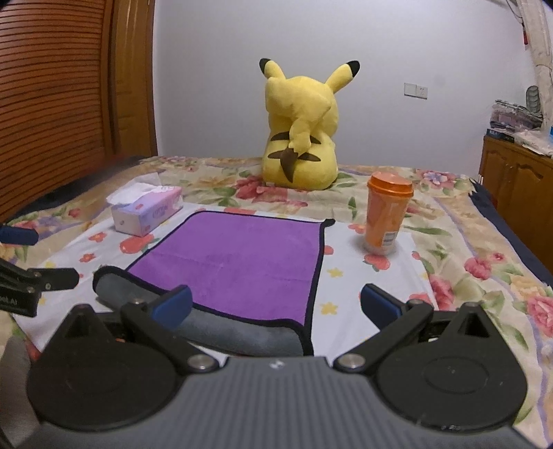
In camera coordinates, the point at column 145, row 324 has a depth of 69 mm.
The point at column 145, row 324 and the point at column 292, row 116 are 694 mm apart.
The distance of the point at column 397, row 342 from the point at column 278, row 231 is about 434 mm.
Taking depth into account, the point at column 389, row 65 and the point at column 128, row 129 are 1877 mm apart.
Between the point at column 397, row 342 and the point at column 128, row 129, the more distant from the lens is the point at column 128, row 129.
From the lens, the point at column 389, row 65 is about 1319 mm away.
The estimated depth of the point at column 117, row 159 from the camera is 896 mm.
